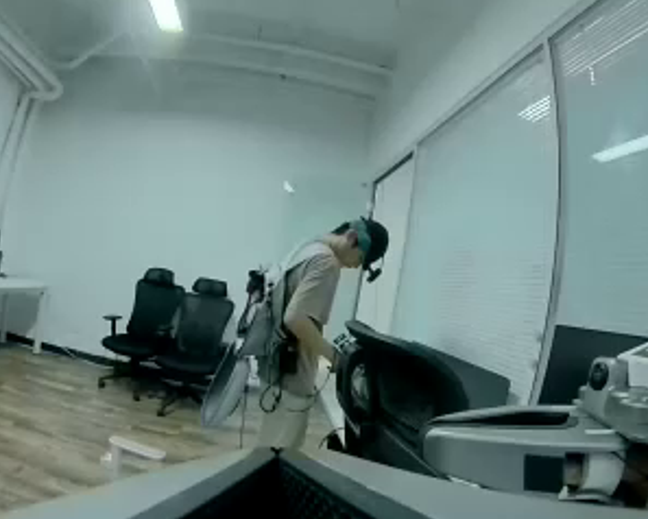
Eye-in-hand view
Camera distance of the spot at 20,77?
2.46m
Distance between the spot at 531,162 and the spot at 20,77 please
4.49m
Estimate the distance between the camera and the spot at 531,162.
1.32m
